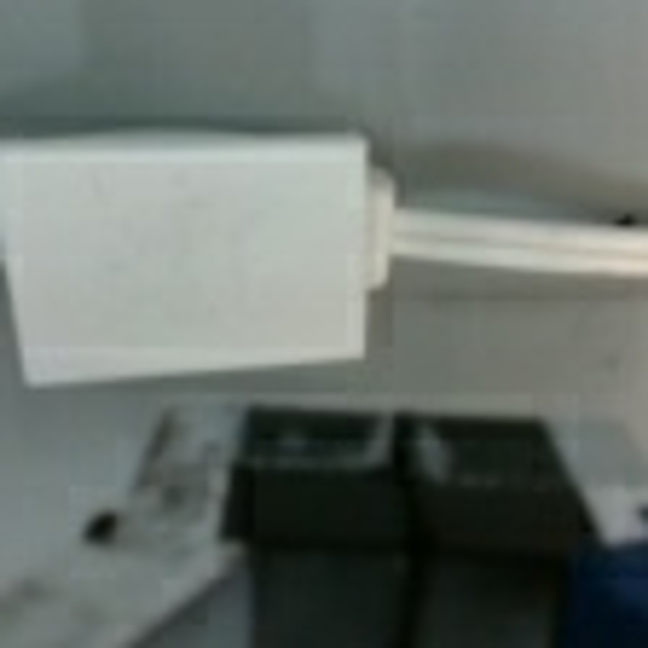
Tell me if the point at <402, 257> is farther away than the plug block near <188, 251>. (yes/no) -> yes
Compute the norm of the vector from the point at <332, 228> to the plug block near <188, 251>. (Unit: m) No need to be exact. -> approx. 0.02 m
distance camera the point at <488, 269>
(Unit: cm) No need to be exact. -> approx. 14 cm
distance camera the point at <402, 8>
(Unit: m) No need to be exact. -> approx. 0.12 m
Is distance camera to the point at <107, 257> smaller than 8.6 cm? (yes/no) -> no
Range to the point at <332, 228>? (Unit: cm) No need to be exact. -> approx. 11 cm
